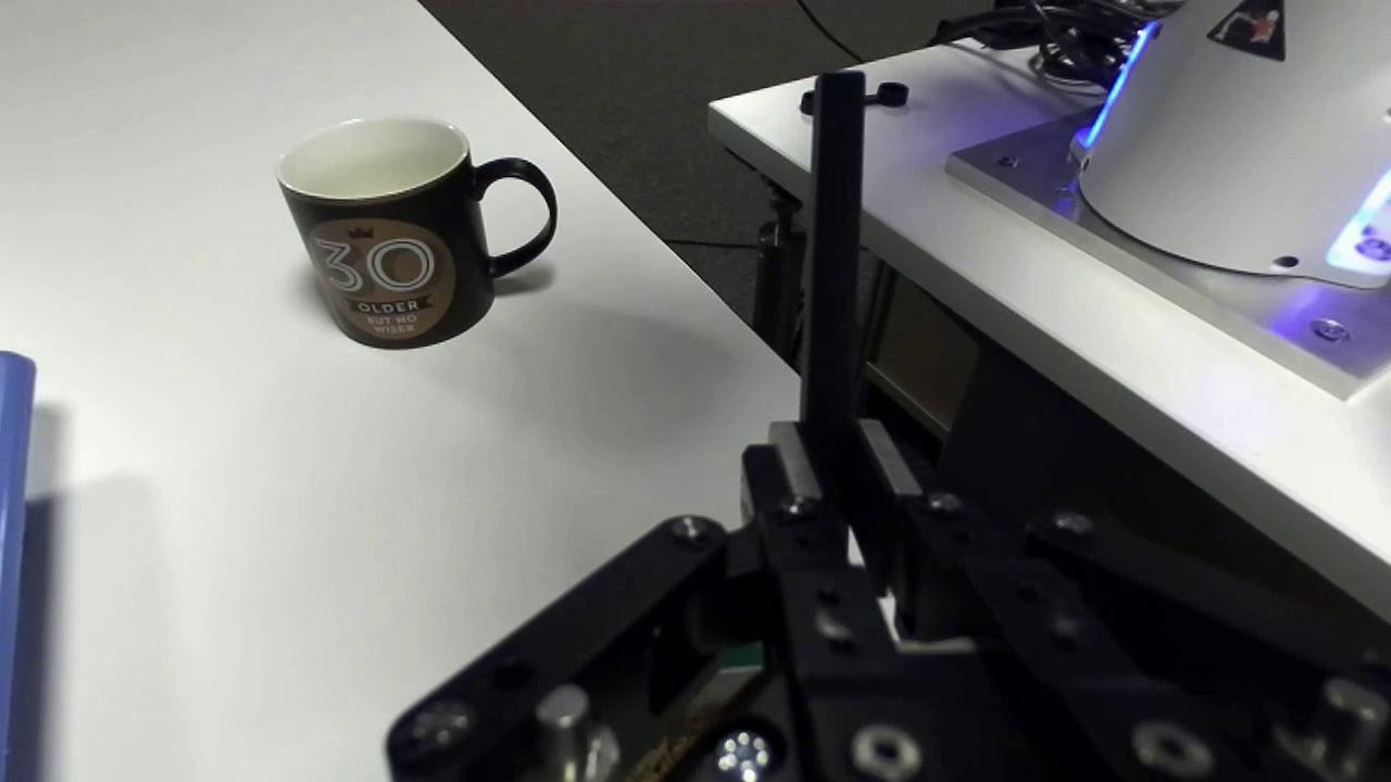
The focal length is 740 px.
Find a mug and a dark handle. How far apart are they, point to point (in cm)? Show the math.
Mug: pixel (398, 235), depth ≈ 34.6 cm
Dark handle: pixel (509, 166), depth ≈ 37.2 cm
Offset in the image plane ≈ 6.0 cm
Depth offset = 37.2 - 34.6 = 2.6 cm
Total distance = sqrt(offset in the image plane^2 + depth offset^2) = sqrt(6.0^2 + 2.6^2) = 6.5 cm
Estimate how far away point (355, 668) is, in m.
0.265
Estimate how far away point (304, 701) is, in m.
0.257
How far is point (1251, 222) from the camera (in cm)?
37.6
